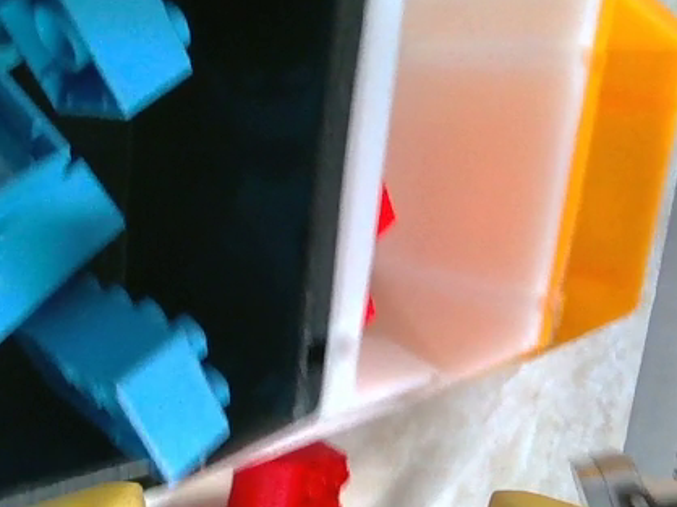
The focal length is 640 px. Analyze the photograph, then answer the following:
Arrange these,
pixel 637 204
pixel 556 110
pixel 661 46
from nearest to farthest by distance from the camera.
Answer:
pixel 556 110 → pixel 661 46 → pixel 637 204

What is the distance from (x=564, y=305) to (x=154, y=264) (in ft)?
0.790

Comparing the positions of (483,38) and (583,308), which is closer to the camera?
(483,38)

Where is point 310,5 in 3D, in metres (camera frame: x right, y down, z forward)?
(-0.006, -0.054, 0.140)

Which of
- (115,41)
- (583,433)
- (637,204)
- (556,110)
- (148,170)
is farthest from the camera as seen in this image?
(583,433)

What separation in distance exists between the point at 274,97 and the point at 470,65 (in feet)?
0.415

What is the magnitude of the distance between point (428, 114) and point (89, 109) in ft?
0.525

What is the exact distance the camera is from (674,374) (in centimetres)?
69.4

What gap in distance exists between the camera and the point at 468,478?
1.345 ft

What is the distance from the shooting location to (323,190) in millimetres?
143

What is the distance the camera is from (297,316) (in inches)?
5.83

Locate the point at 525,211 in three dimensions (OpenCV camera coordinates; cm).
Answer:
(6.9, -1.5, 23.8)

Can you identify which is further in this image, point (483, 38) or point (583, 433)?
point (583, 433)

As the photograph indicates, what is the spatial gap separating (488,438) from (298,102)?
333mm

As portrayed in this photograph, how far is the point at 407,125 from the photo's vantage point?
0.888ft

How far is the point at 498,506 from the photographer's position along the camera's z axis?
8.7 cm

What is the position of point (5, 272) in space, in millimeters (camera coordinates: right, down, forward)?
(-72, 4, 135)

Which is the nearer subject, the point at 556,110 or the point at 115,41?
the point at 115,41

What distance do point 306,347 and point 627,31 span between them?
0.729 ft

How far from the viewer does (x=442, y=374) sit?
262 millimetres

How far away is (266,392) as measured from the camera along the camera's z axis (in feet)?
0.511

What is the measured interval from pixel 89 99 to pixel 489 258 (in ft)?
0.536

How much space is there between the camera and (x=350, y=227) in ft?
0.494
